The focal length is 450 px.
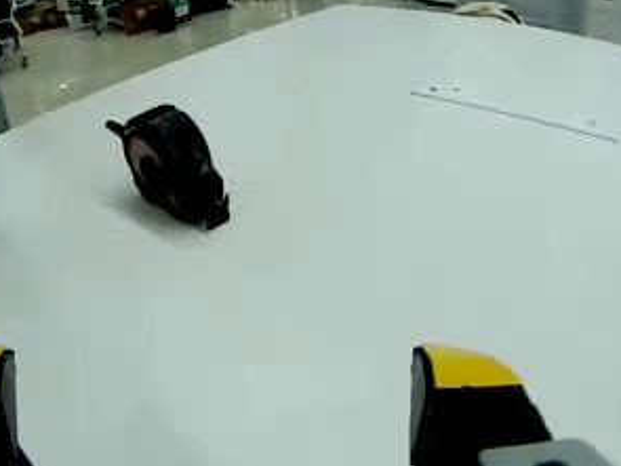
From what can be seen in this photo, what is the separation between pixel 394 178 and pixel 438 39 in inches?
21.80

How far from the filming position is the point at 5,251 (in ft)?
1.061

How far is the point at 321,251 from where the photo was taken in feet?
1.093

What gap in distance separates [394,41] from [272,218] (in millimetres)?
604

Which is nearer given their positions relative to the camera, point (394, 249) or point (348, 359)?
point (348, 359)

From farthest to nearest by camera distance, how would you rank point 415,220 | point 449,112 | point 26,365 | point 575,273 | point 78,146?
point 449,112, point 78,146, point 415,220, point 575,273, point 26,365

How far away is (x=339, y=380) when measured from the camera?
0.805ft

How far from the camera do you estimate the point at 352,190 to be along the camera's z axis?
398 millimetres

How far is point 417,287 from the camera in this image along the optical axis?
11.86 inches

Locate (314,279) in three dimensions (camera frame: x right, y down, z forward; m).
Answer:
(0.003, 0.032, 0.311)

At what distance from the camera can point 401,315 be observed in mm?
282

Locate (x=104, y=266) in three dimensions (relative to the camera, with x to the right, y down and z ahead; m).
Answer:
(-0.156, 0.030, 0.317)

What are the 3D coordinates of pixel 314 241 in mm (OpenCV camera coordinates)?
(3, 7, 345)

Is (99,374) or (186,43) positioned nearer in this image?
(99,374)

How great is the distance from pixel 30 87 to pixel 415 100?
3.327 meters

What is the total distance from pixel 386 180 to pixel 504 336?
0.640 ft

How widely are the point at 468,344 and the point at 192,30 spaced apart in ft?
13.642

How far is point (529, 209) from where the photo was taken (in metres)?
0.362

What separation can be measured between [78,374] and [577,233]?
38.4 centimetres

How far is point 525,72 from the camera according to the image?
0.641 meters

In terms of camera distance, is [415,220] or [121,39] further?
[121,39]

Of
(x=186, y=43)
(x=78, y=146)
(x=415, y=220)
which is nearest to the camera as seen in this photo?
(x=415, y=220)

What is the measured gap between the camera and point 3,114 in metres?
0.838
